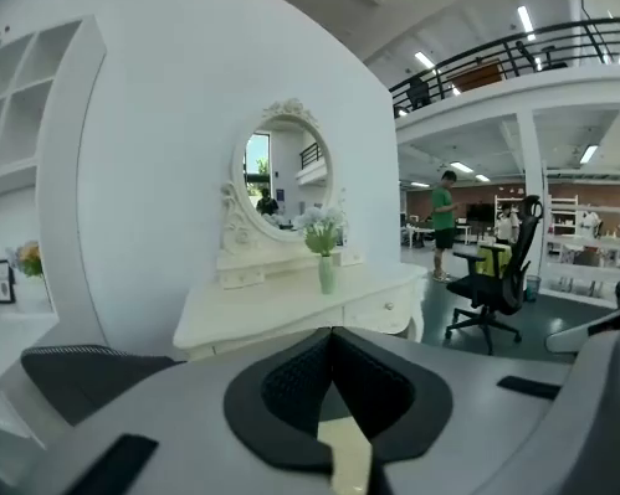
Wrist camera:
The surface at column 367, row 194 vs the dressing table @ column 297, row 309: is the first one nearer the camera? no
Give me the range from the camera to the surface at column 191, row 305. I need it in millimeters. Roughly 551 mm from the viewpoint.
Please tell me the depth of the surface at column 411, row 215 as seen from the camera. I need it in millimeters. Looks like 5100 mm.
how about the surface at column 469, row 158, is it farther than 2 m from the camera yes
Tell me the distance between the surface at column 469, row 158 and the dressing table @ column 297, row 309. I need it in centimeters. Looks like 557.9 cm.
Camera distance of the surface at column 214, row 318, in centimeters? I'd say 47.9 cm.
